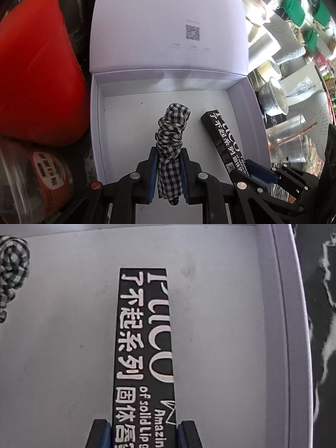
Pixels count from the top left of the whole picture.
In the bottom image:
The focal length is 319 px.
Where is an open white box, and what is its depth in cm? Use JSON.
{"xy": [288, 282], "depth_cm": 12.7}
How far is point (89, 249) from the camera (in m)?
0.20
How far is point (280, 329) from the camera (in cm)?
13.8
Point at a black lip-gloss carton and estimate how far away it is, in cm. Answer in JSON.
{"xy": [146, 386], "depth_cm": 12.7}
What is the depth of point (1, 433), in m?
0.17
